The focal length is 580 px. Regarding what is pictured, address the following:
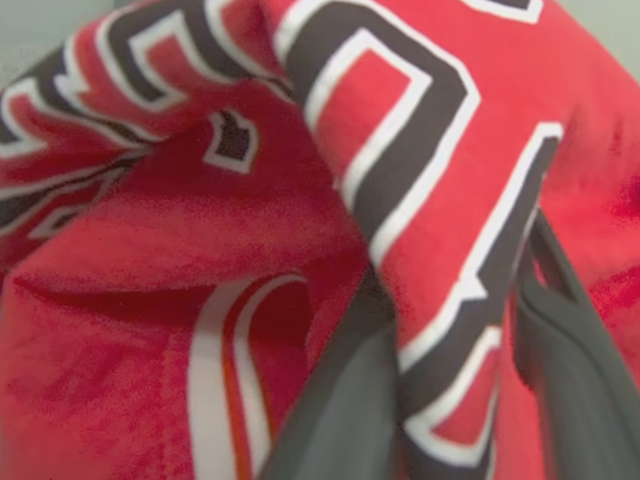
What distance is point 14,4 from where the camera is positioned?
532mm

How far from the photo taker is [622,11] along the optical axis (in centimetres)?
60.7

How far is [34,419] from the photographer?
130 mm

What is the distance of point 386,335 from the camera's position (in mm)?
74

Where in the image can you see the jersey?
(353,85)

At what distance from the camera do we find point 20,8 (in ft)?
1.757

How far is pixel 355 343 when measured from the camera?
73mm
